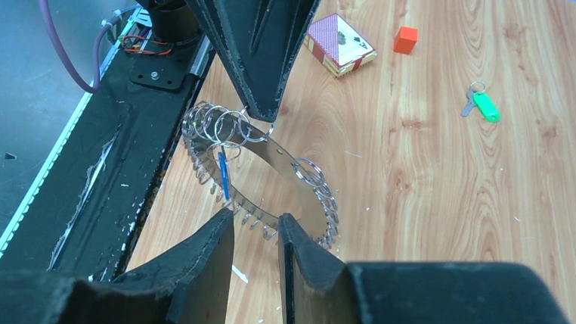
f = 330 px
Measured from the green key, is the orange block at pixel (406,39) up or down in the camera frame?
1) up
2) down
1) up
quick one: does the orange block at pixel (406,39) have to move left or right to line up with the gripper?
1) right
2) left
2) left
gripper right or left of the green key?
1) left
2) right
1) left
